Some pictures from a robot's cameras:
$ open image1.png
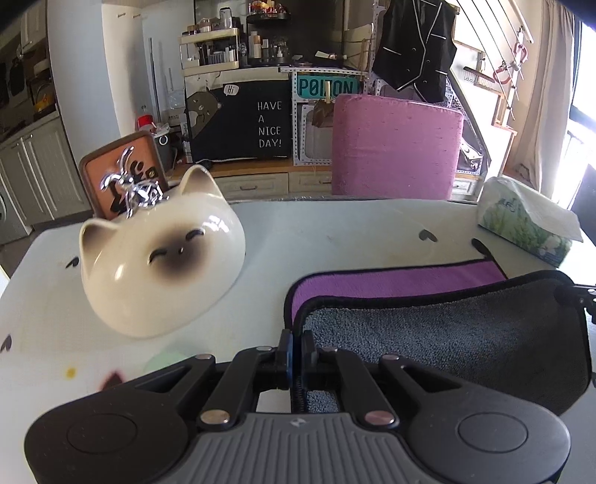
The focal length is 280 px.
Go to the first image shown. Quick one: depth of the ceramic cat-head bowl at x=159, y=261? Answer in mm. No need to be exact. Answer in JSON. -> {"answer_mm": 199}
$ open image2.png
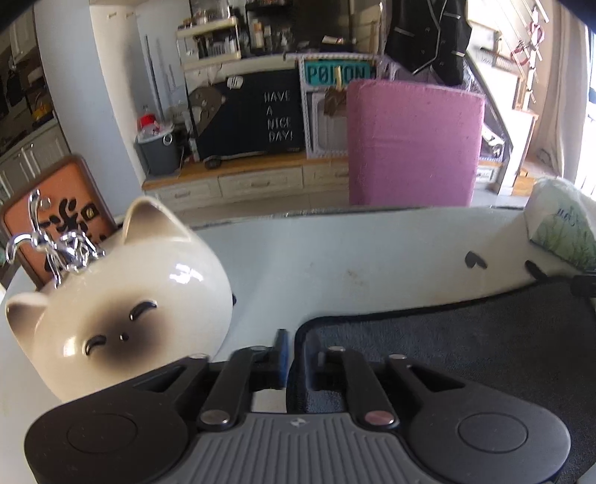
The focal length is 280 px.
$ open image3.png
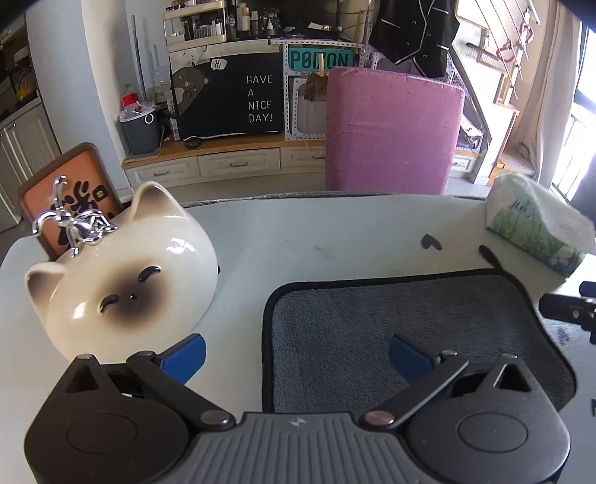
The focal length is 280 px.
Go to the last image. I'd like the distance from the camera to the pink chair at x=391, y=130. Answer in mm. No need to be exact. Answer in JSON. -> {"answer_mm": 1172}
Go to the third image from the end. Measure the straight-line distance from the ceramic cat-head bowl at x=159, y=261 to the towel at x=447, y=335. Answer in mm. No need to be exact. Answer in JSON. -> {"answer_mm": 252}
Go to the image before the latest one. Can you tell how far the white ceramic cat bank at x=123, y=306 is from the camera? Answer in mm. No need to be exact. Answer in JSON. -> {"answer_mm": 129}
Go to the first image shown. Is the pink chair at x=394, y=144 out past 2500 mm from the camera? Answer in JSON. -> {"answer": false}
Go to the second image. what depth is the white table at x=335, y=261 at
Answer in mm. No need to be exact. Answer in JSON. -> {"answer_mm": 260}
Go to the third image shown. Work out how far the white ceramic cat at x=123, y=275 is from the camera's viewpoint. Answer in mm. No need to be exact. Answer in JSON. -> {"answer_mm": 158}
